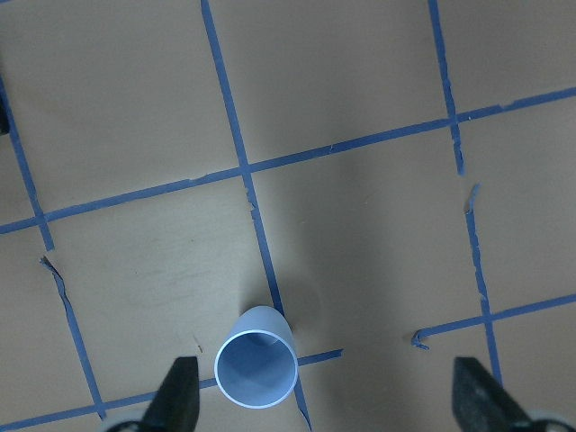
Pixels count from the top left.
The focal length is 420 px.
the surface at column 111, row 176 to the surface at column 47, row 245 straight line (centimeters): 11.1
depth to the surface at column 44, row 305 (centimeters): 49.0
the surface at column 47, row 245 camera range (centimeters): 48.1
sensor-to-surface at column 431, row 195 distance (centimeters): 48.0
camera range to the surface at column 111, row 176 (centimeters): 47.3
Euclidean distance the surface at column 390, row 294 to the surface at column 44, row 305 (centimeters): 40.8
